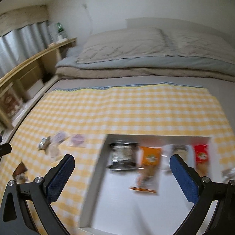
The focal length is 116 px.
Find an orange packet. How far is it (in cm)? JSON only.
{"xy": [149, 164], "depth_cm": 26.9}
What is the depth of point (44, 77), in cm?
90.5
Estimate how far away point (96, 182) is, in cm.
26.1
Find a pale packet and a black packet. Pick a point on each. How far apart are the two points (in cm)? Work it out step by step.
Pale packet: pixel (177, 151), depth ≈ 27.5 cm
Black packet: pixel (123, 156), depth ≈ 29.1 cm
Difference in the image plane ≈ 14.4 cm
Depth difference = 29.1 - 27.5 = 1.6 cm
Straight-line distance = √(difference in the image plane² + depth difference²) = √(14.4² + 1.6²) = 14.5 cm
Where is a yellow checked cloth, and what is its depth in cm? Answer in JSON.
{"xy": [124, 111], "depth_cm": 45.9}
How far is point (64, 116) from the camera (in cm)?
50.0
